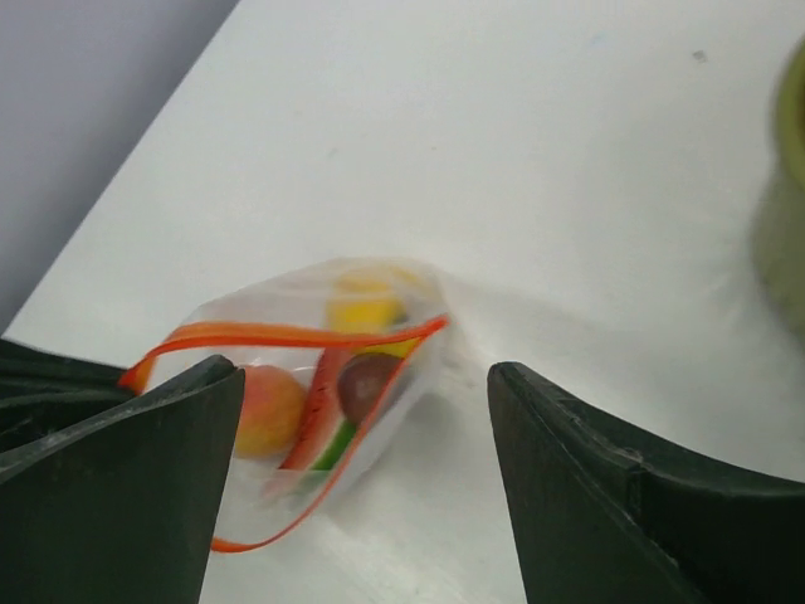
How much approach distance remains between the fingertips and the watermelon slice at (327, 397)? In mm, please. about 125 millimetres
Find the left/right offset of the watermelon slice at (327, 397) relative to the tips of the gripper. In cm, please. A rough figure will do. 3 centimetres left
